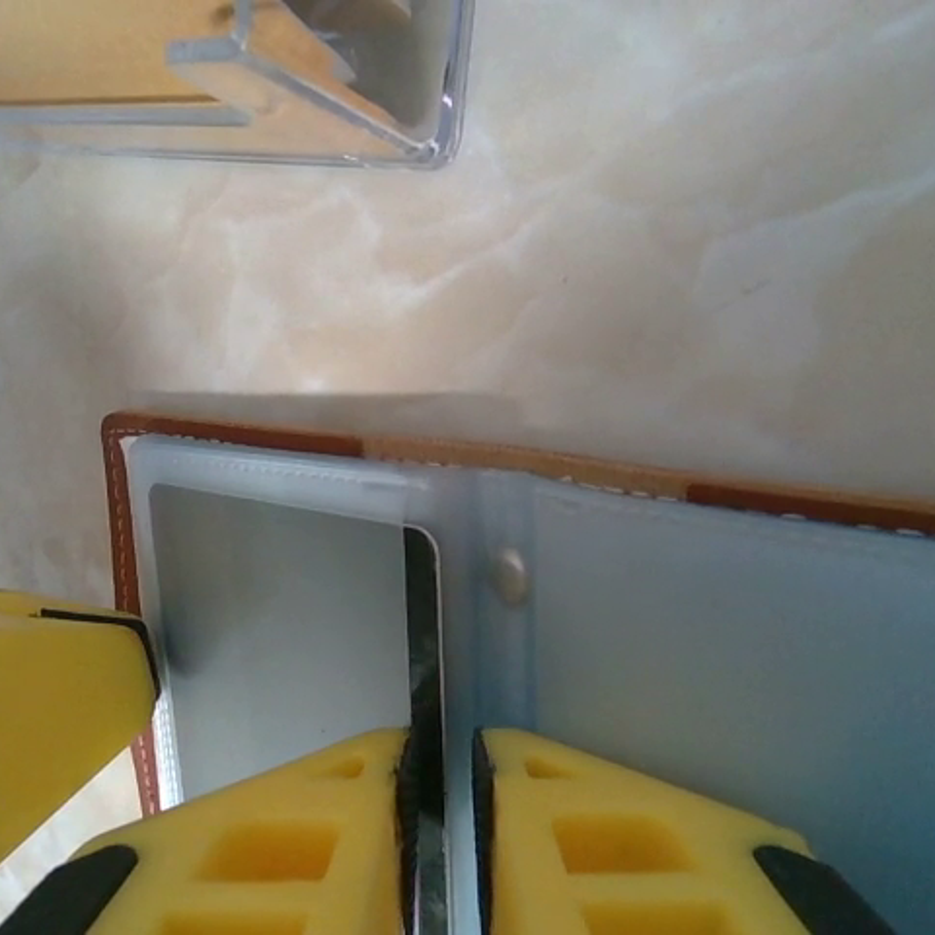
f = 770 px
**Question:** If I wanted my jaws lined up with the leather case at column 828, row 661, how far would I slide sideways?
**Answer:** right: 3.6 centimetres

